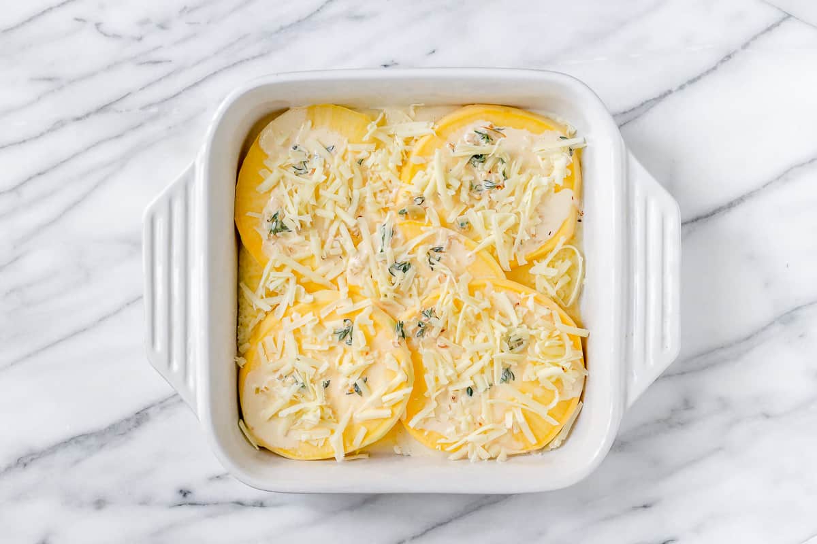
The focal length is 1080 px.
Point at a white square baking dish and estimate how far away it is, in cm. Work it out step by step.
Pixel: (605, 301)
Edge pixels: (148, 285), (675, 277)
Size in pixels = √((675 - 148)² + (285 - 277)²) = 527 px
True size ≈ 27.7 cm
Depth = focal length · true size / size in pixels = 1080 · 27.7 / 527 = 56.8 cm
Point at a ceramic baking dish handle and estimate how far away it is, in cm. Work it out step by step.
Pixel: (651, 281)
Edge pixels: (632, 403), (641, 166)
Size in pixels = √((641 - 632)² + (403 - 166)²) = 237 px
True size ≈ 12.4 cm
Depth = focal length · true size / size in pixels = 1080 · 12.4 / 237 = 56.5 cm
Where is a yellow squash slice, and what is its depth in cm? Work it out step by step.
Pixel: (491, 369)
Edge pixels: (416, 438), (559, 309)
Size in pixels = √((559 - 416)² + (438 - 309)²) = 193 px
True size ≈ 10.3 cm
Depth = focal length · true size / size in pixels = 1080 · 10.3 / 193 = 57.6 cm
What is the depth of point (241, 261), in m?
0.595
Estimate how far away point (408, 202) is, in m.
0.583
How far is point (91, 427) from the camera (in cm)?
63.4
